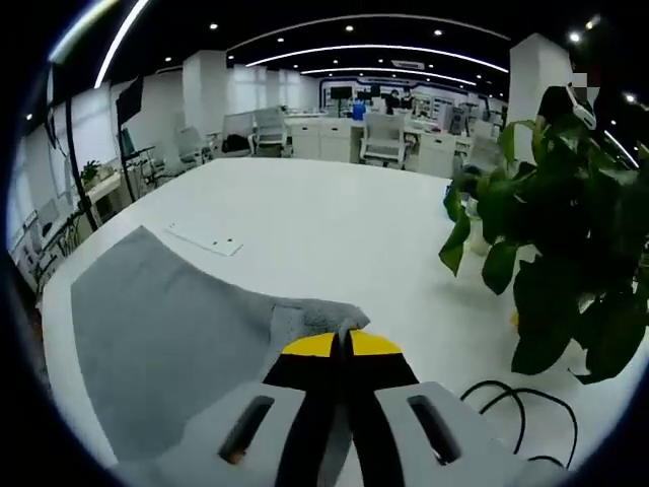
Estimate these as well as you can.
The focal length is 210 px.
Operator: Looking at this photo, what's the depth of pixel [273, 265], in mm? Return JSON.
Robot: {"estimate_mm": 346}
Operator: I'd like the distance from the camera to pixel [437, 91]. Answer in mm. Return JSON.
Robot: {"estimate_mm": 4897}
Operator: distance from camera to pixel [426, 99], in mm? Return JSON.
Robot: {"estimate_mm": 4712}
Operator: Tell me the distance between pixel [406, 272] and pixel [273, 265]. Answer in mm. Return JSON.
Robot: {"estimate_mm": 218}
